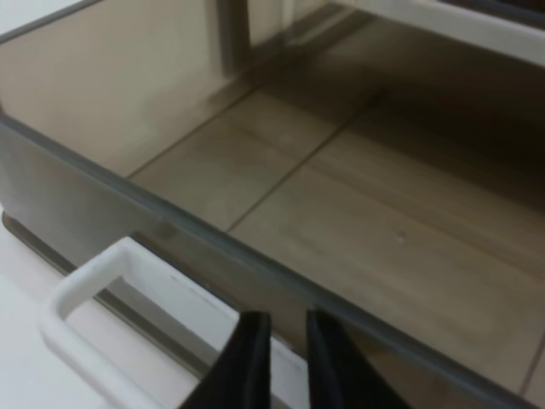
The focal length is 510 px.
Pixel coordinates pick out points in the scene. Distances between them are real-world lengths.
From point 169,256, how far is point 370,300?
106mm

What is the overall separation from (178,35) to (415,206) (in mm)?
151

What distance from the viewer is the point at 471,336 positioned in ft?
0.668

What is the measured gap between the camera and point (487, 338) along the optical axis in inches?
8.01

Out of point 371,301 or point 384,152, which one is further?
point 384,152

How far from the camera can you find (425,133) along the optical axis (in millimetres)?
293

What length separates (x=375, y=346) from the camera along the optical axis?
0.329ft

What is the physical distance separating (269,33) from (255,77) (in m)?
0.030

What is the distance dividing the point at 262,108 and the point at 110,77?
0.311 feet

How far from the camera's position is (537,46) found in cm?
18.7

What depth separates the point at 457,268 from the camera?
0.226 m

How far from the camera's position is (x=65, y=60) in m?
0.225

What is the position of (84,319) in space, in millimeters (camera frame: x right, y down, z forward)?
(-76, 45, 211)

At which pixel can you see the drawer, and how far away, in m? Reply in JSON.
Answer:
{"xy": [341, 214], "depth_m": 0.249}

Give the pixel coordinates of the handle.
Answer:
(86,277)

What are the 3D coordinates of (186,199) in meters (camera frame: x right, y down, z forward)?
(-0.042, -0.004, 0.259)

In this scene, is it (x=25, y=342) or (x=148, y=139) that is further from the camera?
(x=148, y=139)

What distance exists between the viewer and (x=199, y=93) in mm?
304
